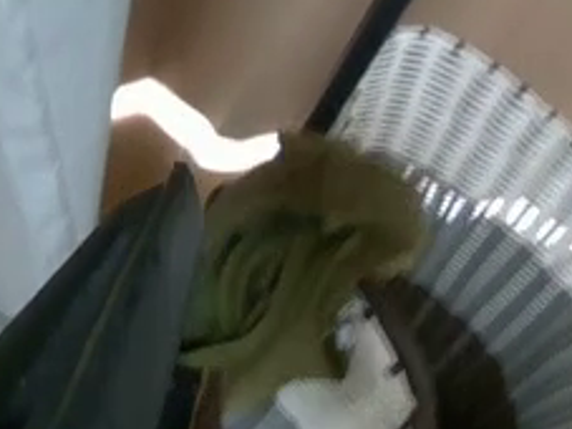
Question: Where along the depth axis is pixel (477, 71), counting from the camera? Answer in mm.
Answer: 738

Question: Pixel (303, 49) — depth? Answer in mm.
Answer: 925

Question: Tell me how far it is between pixel (303, 49) and pixel (374, 399). Answer in mm.
Answer: 489

